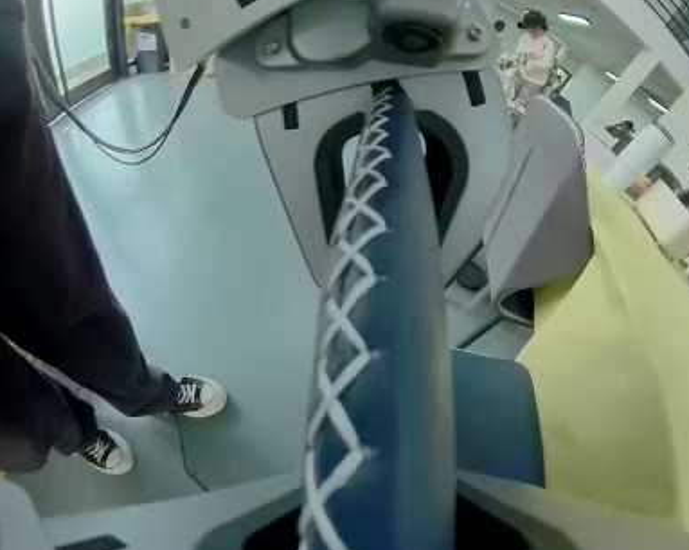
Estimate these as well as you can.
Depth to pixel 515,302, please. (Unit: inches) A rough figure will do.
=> ~23 inches.
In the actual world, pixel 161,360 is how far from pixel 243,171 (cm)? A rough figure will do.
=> ~105 centimeters.
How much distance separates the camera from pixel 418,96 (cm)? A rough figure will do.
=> ~10 centimeters.
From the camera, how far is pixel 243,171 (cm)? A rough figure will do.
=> ~145 centimeters.
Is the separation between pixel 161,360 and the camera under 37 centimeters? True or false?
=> False.
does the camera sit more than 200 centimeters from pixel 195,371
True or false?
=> False.
